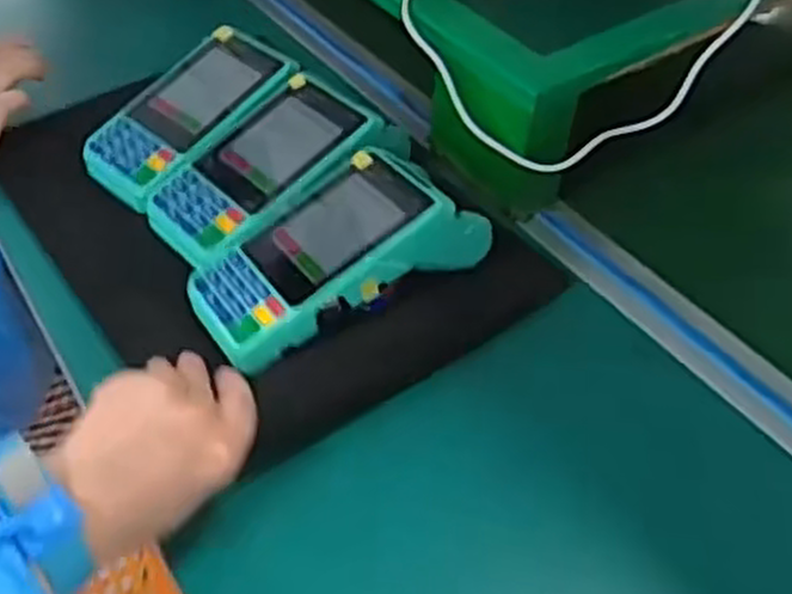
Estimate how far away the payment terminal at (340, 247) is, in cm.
52.7
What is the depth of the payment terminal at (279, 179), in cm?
57.9
